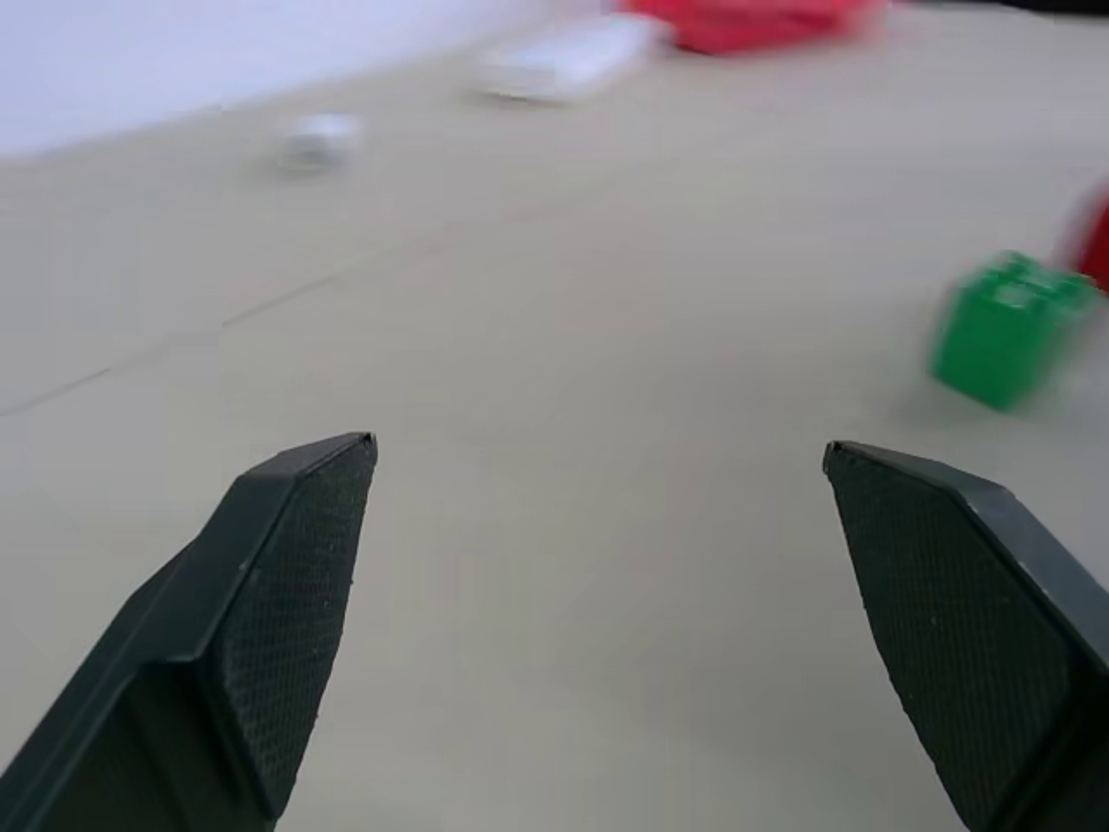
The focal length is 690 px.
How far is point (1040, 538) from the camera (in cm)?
6.8
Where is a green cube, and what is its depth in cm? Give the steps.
Location: (1007, 330)
Opposite edges: (960, 391), (1049, 267)
Apparent size = √((1049 − 960)² + (391 − 267)²) = 153 px
Physical size ≈ 5.0 cm
Depth = focal length × physical size ÷ apparent size = 690 × 5.0 ÷ 153 = 22.5 cm
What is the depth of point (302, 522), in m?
0.073
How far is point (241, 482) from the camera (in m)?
0.074
